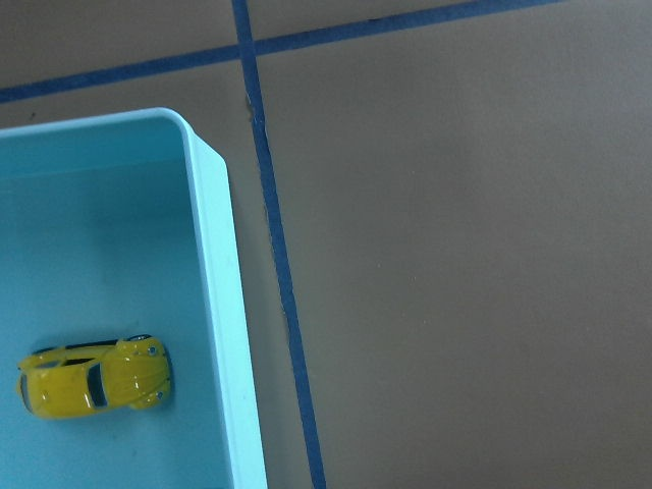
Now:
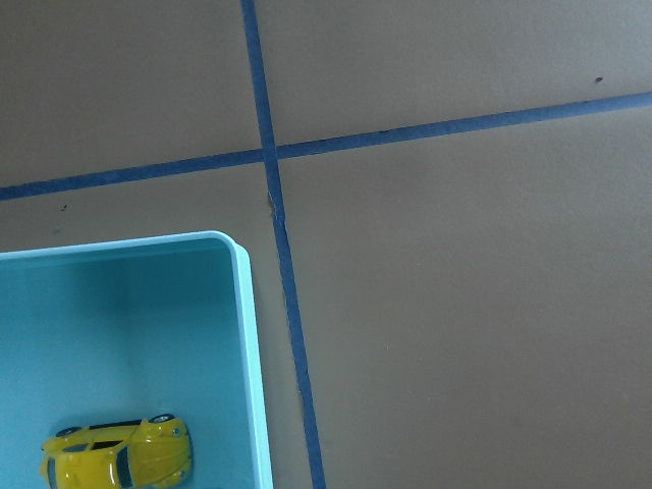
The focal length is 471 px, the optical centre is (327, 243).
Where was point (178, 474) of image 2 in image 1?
[155, 395]
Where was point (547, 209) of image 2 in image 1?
[563, 106]
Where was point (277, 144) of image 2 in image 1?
[255, 38]
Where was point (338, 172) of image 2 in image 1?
[323, 69]
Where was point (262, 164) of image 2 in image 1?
[239, 62]
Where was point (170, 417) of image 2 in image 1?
[147, 336]
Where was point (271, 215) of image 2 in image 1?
[250, 119]
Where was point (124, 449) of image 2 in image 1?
[97, 366]
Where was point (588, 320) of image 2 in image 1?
[609, 234]
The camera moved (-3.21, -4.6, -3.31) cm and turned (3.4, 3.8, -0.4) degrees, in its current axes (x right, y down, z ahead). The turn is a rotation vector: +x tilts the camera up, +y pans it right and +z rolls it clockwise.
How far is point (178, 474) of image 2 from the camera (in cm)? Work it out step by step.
Same point in image 1: (155, 395)
Lens distortion: small
Corrected for the turn = (155, 395) rotated by (-3.4, -3.8, 0.4) degrees = (113, 430)
Disparity in x = 113 - 178 = -65 px
Pixels from centre = 113 - 327 = -214 px
Depth = (focal length · move right - pixels from centre · move ahead) / disparity = (471 · (-3.21) - (-214) · (-3.31)) / (-65) = (-1511.91 - 708.34) / (-65) = -2220.25 / (-65) = 34.2 cm
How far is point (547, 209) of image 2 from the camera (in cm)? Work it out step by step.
Same point in image 1: (563, 106)
Lens distortion: small
Corrected for the turn = (563, 106) rotated by (-3.4, -3.8, 0.4) degrees = (523, 141)
Disparity in y = 141 - 209 = -68 px
Pixels from centre = 141 - 243 = -102 px
Depth = (focal length · move down - pixels from centre · move ahead) / disparity = (471 · (-4.6) - (-102) · (-3.31)) / (-68) = (-2166.6 - 337.62) / (-68) = -2504.22 / (-68) = 36.8 cm
